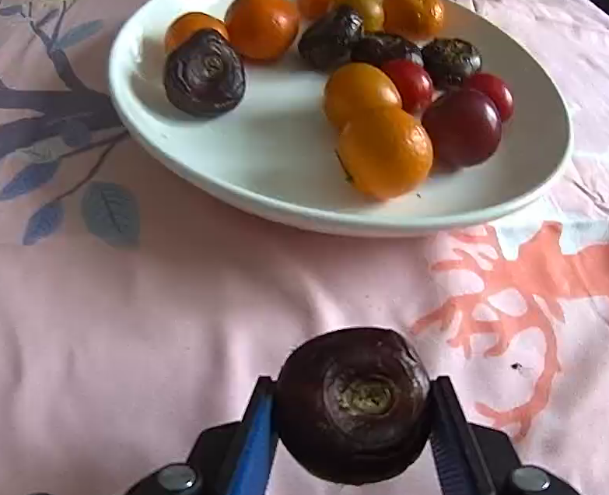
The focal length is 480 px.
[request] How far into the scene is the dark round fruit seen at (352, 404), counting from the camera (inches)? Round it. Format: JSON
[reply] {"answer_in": 4}
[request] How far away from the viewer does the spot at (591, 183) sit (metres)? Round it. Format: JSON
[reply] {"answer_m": 0.25}
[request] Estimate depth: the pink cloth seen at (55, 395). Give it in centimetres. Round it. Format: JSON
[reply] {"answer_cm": 15}
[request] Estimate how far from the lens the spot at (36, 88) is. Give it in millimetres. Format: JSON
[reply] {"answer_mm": 250}
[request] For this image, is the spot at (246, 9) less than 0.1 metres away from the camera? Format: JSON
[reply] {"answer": false}
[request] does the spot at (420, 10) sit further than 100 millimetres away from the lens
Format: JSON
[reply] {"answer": true}
